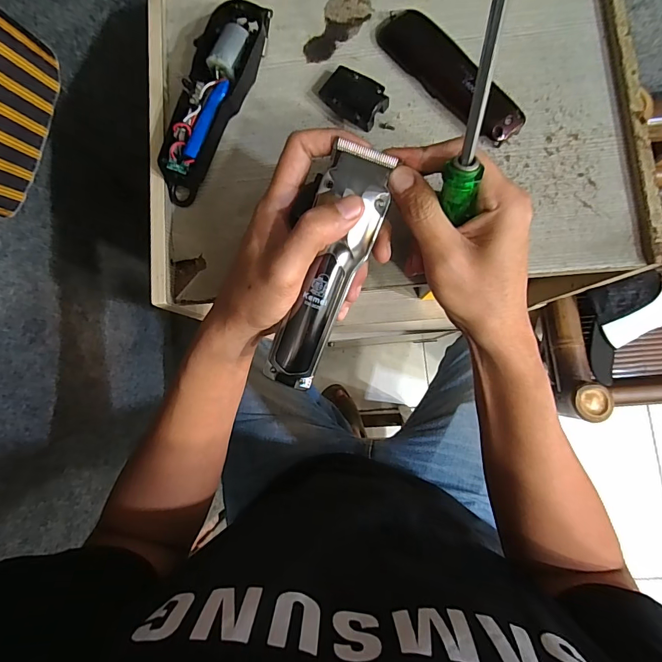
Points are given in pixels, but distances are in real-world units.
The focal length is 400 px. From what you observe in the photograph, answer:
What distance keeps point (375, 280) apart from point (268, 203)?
0.360 feet

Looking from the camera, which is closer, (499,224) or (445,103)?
(499,224)

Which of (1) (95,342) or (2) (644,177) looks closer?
(2) (644,177)

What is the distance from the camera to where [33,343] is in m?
0.485

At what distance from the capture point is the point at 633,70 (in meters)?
0.312

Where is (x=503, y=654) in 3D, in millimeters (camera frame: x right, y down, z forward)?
(97, 183, 232)

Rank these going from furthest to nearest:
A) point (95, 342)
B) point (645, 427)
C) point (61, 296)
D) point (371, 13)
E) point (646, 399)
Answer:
point (645, 427) → point (646, 399) → point (95, 342) → point (61, 296) → point (371, 13)

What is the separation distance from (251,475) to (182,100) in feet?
1.578

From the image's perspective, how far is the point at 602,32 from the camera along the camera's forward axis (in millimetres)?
324

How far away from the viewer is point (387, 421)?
1057mm

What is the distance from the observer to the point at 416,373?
3.959 feet

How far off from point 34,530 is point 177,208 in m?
0.423

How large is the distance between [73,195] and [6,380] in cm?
29.4

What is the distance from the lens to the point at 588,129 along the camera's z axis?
0.319 meters

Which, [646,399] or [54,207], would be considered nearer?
[54,207]

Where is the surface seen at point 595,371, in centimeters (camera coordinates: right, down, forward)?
(49.9, 7.5, 76.3)

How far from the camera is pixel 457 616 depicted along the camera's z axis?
0.833 ft

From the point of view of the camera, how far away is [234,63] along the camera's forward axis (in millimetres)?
313

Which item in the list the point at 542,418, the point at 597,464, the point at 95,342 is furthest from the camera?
the point at 597,464

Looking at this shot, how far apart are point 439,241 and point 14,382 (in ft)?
1.650

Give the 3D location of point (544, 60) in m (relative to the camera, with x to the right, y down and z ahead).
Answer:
(0.178, -0.226, 0.328)

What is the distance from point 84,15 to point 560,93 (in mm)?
483

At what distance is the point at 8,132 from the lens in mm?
272
